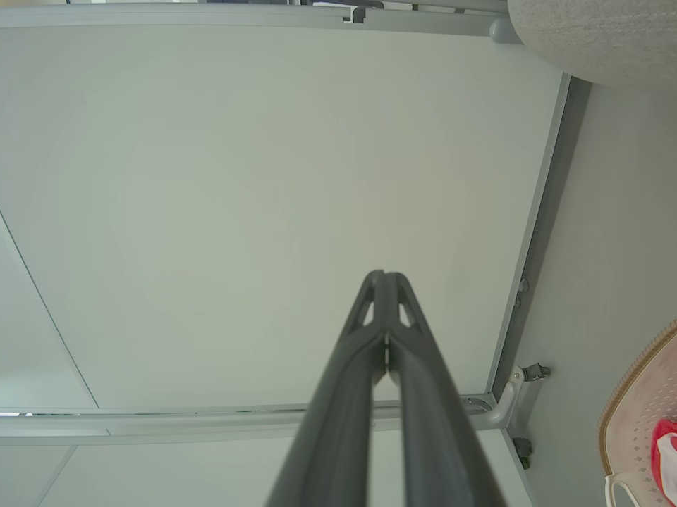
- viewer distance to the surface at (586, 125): 26 inches
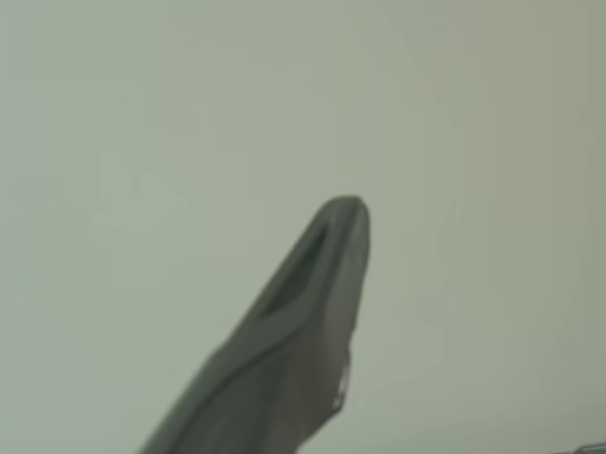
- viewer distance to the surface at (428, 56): 29 inches
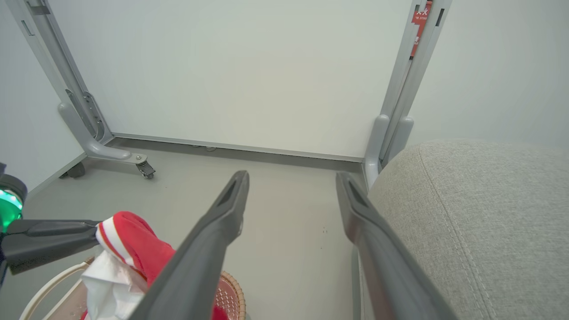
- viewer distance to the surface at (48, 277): 19 inches
